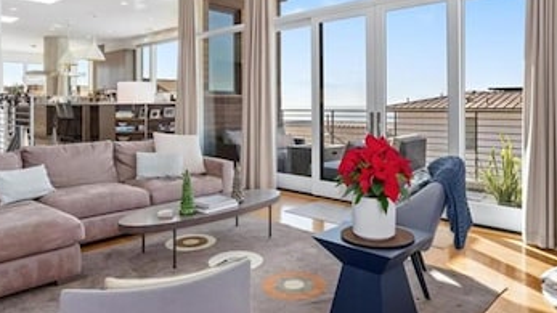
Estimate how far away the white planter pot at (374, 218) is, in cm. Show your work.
Edges: (352, 218), (396, 218)
Physical size ~ 20.1 cm
Size in the image = 396 - 352 = 44 px
Focal length ~ 460 px
Depth = focal length * physical size / size in the image = 460 * 20.1 / 44 = 210.1 cm
